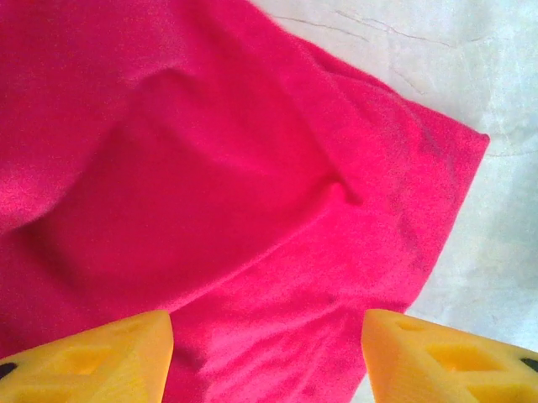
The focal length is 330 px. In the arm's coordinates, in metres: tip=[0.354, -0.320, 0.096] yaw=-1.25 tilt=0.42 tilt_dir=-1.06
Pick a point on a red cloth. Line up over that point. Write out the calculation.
Red cloth: at (203, 168)
Spot straight below the gripper: (208, 233)
Error right in the image: about 0.000 m
Error up in the image: about 0.028 m
Image right, in the arm's axes = (cos(yaw), sin(yaw)) = (cos(-1.25), sin(-1.25)) = (0.315, -0.949)
Image up, in the arm's axes = (-sin(yaw), cos(yaw)) = (0.949, 0.315)
Move = error right * image right + error up * image up = 0.000 * (0.315, -0.949) + 0.028 * (0.949, 0.315) = (0.027, 0.009) m
New position = tip + move = (0.354, -0.320) + (0.027, 0.009) = (0.381, -0.311) m
Distance to move = sqrt(0.027^2 + 0.009^2) = 0.028 m
Lined up to begin with (within 0.02 m)? 0.028 >= 0.02, so no
